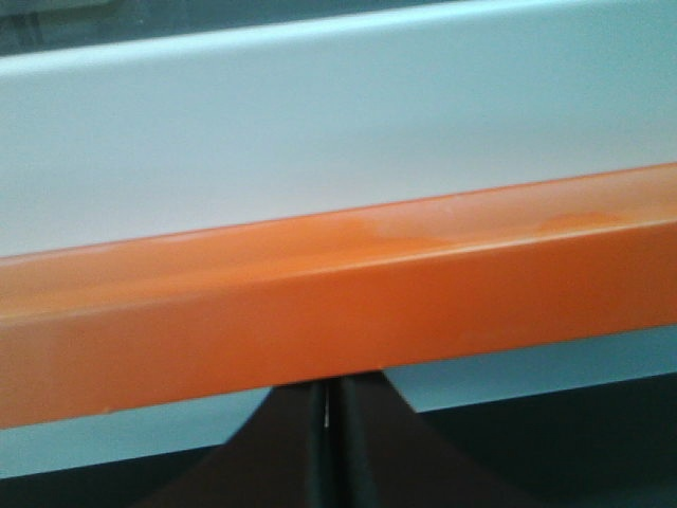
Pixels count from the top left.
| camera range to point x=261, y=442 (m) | 0.073 |
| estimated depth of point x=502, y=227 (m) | 0.097 |
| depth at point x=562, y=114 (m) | 0.113 |
